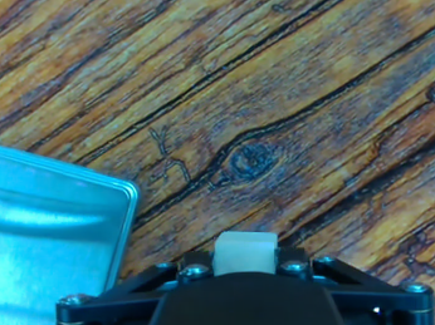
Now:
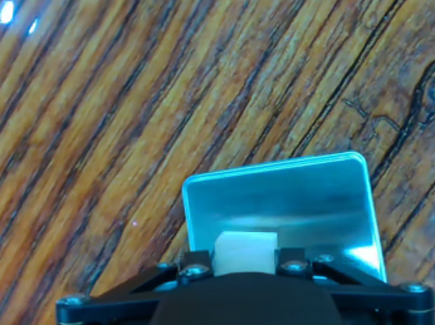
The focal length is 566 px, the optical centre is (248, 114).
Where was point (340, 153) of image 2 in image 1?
[118, 180]
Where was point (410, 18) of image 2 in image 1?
[247, 78]
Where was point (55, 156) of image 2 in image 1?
out of view
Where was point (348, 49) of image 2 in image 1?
[177, 82]
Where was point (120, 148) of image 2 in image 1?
out of view
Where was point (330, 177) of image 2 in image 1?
[96, 198]
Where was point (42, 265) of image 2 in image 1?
out of view
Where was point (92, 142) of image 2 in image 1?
out of view
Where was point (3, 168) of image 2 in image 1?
out of view
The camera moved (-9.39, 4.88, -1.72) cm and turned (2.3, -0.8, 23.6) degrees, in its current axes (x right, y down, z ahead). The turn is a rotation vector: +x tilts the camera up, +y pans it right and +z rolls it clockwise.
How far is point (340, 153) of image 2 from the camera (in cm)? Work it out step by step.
In image 1: (118, 180)
Lens distortion: small
Corrected for the turn = (118, 180) rotated by (-2.3, 0.8, -23.6) degrees = (167, 248)
Parallax in x = 167 - 340 = -173 px
Pixels from centre = 167 - 248 = -81 px
Depth = (focal length * move right - pixels from centre * move ahead) / parallax = (566 * (-9.39) - (-81) * (-1.72)) / (-173) = (-5314.74 - 139.32) / (-173) = -5454.06 / (-173) = 31.5 cm
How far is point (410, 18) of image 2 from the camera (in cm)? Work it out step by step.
In image 1: (247, 78)
Lens distortion: small
Corrected for the turn = (247, 78) rotated by (-2.3, 0.8, -23.6) degrees = (245, 102)
Parallax in x = 245 - 410 = -165 px
Pixels from centre = 245 - 248 = -3 px
Depth = (focal length * move right - pixels from centre * move ahead) / parallax = (566 * (-9.39) - (-3) * (-1.72)) / (-165) = (-5314.74 - 5.16) / (-165) = -5319.9 / (-165) = 32.2 cm
